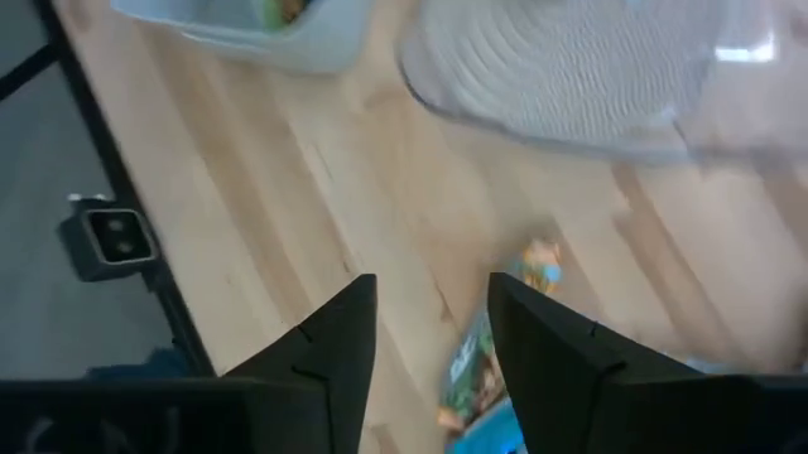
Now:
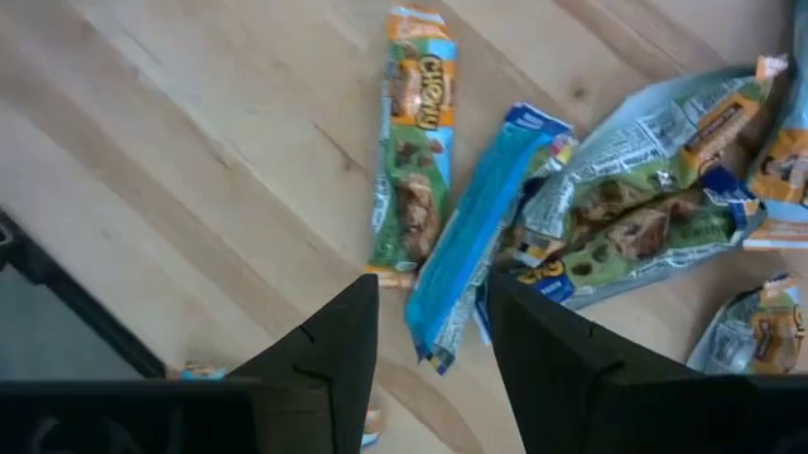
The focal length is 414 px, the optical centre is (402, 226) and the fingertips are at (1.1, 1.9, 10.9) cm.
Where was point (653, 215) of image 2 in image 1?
out of view
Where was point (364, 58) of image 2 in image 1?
[489, 247]
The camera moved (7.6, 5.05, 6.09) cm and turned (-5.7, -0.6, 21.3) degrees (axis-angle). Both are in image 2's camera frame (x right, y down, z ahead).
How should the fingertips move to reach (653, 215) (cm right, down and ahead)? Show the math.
Match in image 1: out of view, so can't triangulate
Depth: about 17.9 cm
Right of the camera = (x - centre x) * depth / focal length = (653 - 402) * 17.9 / 414 = 10.9 cm
Down from the camera = (y - centre y) * depth / focal length = (215 - 226) * 17.9 / 414 = -0.5 cm
From the fingertips = (right, down, depth) - fingertips = (10.9, -0.5, 17.9) - (1.1, 1.9, 10.9) = (9.8, -2.4, 7.0) cm
Is that point where the fingertips would close? no
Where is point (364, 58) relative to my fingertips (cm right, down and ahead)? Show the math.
Match in image 1: (489, 247)
Lens distortion: small
Without the rotation = (489, 247) rotated by (5.7, 0.6, -21.3) degrees = (488, 173)
Shift in x = 488 - 364 = 124 px
Pixels from centre = 488 - 402 = 86 px
Depth = (focal length * move right - pixels from centre * move ahead) / shift = (414 * 7.6 - 86 * 6.09) / 124 = (3146.4 - 523.74) / 124 = 2622.66 / 124 = 21.2 cm
Right of the camera = (x - centre x) * depth / focal length = (364 - 402) * 21.2 / 414 = -1.9 cm
Down from the camera = (y - centre y) * depth / focal length = (58 - 226) * 21.2 / 414 = -8.6 cm
From the fingertips = (right, down, depth) - fingertips = (-1.9, -8.6, 21.2) - (1.1, 1.9, 10.9) = (-3.0, -10.5, 10.3) cm
Is that point where the fingertips would close? no
